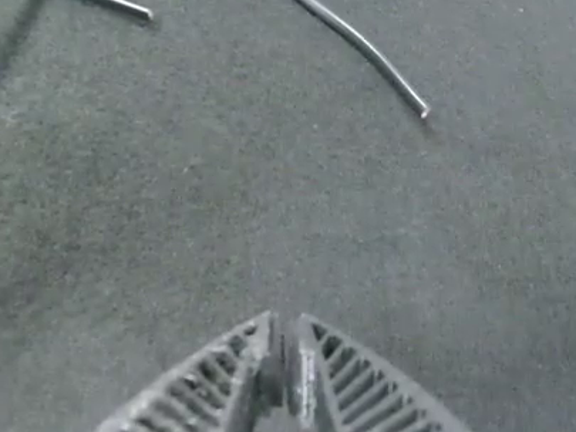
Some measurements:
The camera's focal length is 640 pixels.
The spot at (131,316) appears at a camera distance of 18.3 cm.
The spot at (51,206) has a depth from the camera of 19.5 cm.
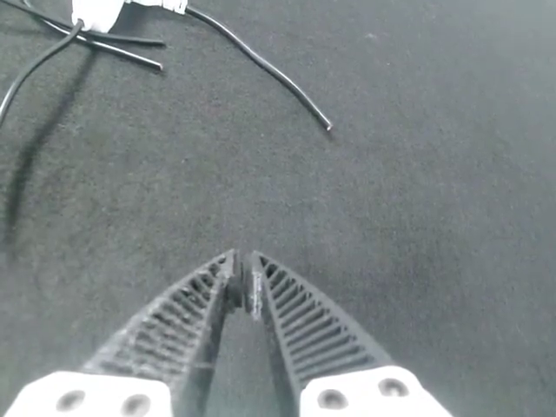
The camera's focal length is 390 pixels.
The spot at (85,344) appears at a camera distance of 15.8 cm.
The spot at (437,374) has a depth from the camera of 18.0 cm.
